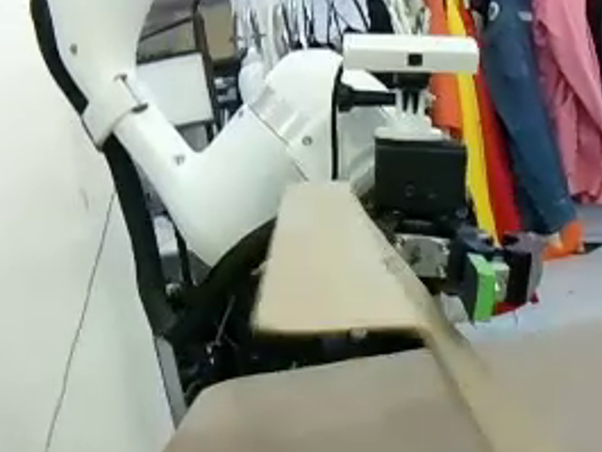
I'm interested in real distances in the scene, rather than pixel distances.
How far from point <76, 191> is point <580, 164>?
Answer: 117 cm
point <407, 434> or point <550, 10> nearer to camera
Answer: point <407, 434>
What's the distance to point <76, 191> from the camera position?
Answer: 177 cm
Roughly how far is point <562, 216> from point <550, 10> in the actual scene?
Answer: 51 cm
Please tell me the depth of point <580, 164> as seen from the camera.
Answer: 189 cm
